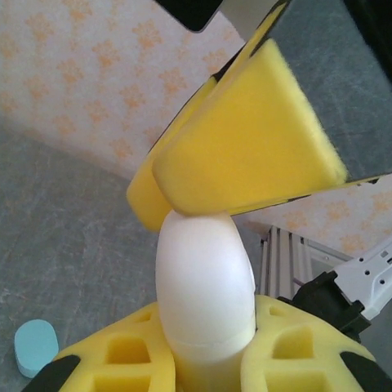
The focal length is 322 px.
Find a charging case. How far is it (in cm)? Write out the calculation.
Pixel: (203, 286)
Edge pixels: (157, 302), (255, 300)
Apparent span = √((255 − 157)² + (302 − 300)²) = 98 px
True span ≈ 2.1 cm
Distance = focal length × true span ÷ apparent span = 322 × 2.1 ÷ 98 = 6.9 cm
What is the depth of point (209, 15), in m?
0.135
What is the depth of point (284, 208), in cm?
72.1
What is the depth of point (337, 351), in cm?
6.1
